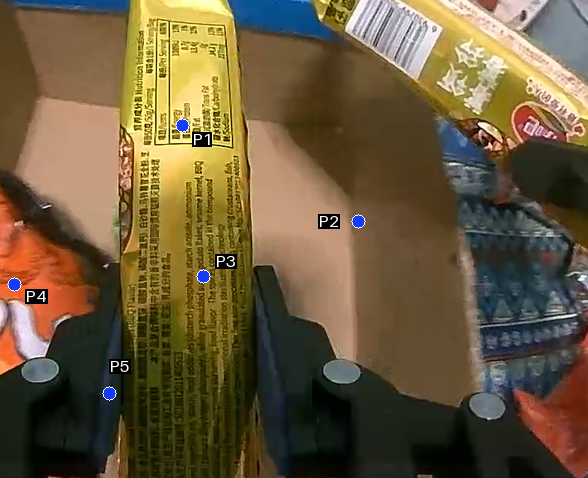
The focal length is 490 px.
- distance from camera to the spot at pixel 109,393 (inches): 3
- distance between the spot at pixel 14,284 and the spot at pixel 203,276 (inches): 5
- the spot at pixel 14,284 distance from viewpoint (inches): 7
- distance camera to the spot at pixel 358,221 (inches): 12
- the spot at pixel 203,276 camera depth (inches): 4
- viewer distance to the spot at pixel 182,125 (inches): 4
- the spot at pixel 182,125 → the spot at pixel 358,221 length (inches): 8
